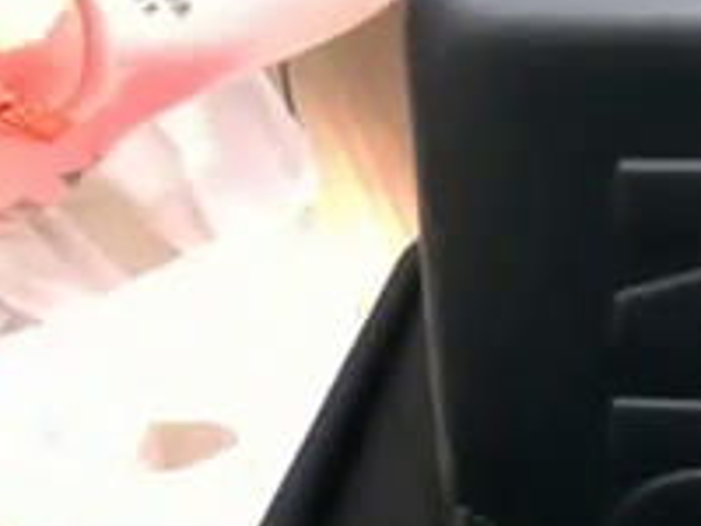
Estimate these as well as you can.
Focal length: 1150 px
Between pixel (492, 376) and pixel (106, 380), the greater distance from the camera belongs to pixel (106, 380).
Of pixel (594, 110) and pixel (320, 5), the lower depth value goes to pixel (594, 110).
Pixel (688, 324) sits 2.3 inches from the camera.
Measured from the camera, pixel (54, 29) is 12.9 inches away.
Pixel (320, 5) and pixel (688, 324) are 11.2 inches apart.
Pixel (194, 338) appears at a camera distance of 14.1 inches.
The distance separating pixel (594, 110) and pixel (194, 338) is roughly 12.2 inches.
